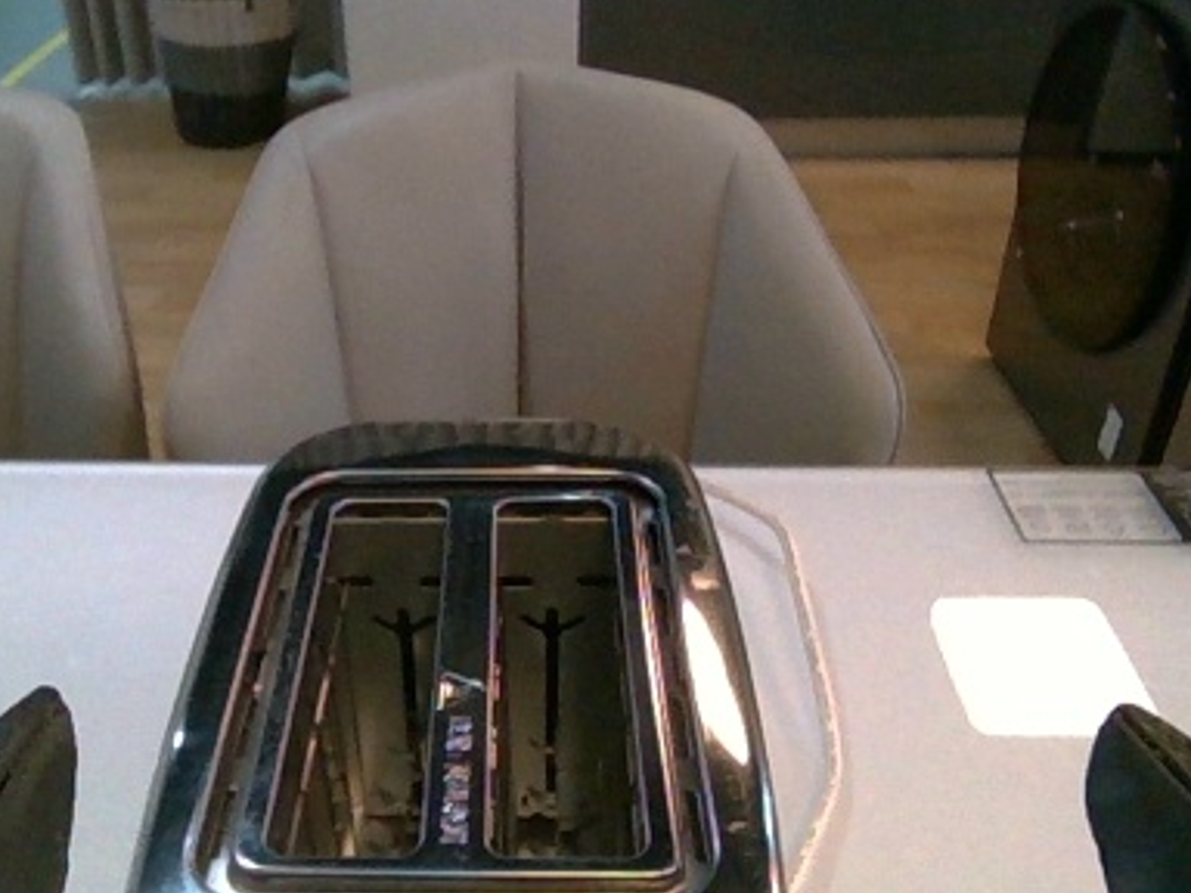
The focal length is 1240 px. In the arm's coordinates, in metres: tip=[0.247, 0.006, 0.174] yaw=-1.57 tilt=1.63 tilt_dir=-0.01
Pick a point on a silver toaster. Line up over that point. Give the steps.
Silver toaster: pixel (463, 764)
Spot straight below the gripper: below the image
Error right in the image ~ -0.015 m
Error up in the image ~ 0.162 m
Image right, in the arm's axes = (cos(yaw), sin(yaw)) = (cos(-1.57), sin(-1.57)) = (0.001, -1.000)
Image up, in the arm's axes = (-sin(yaw), cos(yaw)) = (1.000, 0.001)
Move = error right * image right + error up * image up = -0.015 * (0.001, -1.000) + 0.162 * (1.000, 0.001) = (0.162, 0.015) m
New position = tip + move = (0.247, 0.006) + (0.162, 0.015) = (0.409, 0.021) m
Length of the move = sqrt(0.162**2 + 0.015**2) = 0.163 m
Lined up before the move (within 0.02 m)? 0.163 >= 0.02, so no
